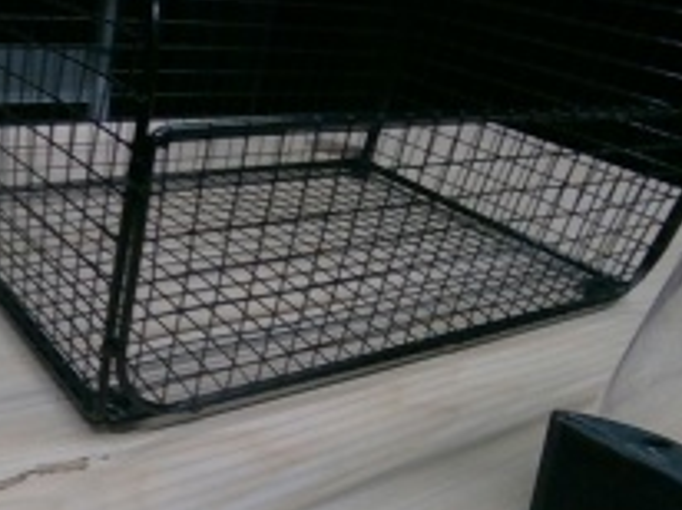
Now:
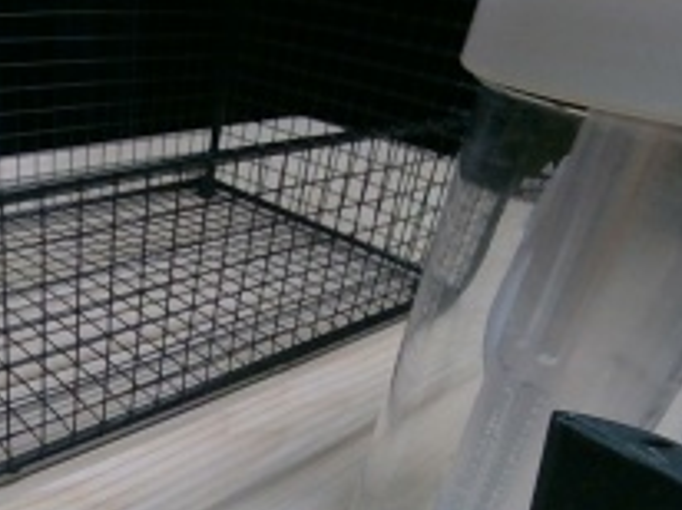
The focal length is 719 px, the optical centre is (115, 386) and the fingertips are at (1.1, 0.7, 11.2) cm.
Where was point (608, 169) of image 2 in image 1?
out of view
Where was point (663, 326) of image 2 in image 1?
out of view
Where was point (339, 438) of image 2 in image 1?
[517, 422]
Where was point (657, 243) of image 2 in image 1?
out of view
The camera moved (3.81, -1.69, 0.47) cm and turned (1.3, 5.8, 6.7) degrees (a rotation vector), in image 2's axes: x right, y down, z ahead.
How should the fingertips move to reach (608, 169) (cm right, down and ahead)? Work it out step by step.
In image 1: out of view, so can't triangulate
Estimated depth ≈ 12.5 cm
Right of the camera = (x - centre x) × depth / focal length = (608 - 115) × 12.5 / 719 = 8.6 cm
Down from the camera = (y - centre y) × depth / focal length = (169 - 386) × 12.5 / 719 = -3.8 cm
From the fingertips = (right, down, depth) - fingertips = (8.6, -3.8, 12.5) - (1.1, 0.7, 11.2) = (7.5, -4.5, 1.3) cm
If I closed now, would that point be between the fingertips? no
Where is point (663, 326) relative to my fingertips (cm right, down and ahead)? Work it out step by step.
In image 1: out of view, so can't triangulate
Estimated depth ≈ 13.1 cm
Right of the camera = (x - centre x) × depth / focal length = (663 - 115) × 13.1 / 719 = 10.0 cm
Down from the camera = (y - centre y) × depth / focal length = (326 - 386) × 13.1 / 719 = -1.1 cm
From the fingertips = (right, down, depth) - fingertips = (10.0, -1.1, 13.1) - (1.1, 0.7, 11.2) = (8.9, -1.8, 1.9) cm
If I closed now, would that point be between the fingertips? no
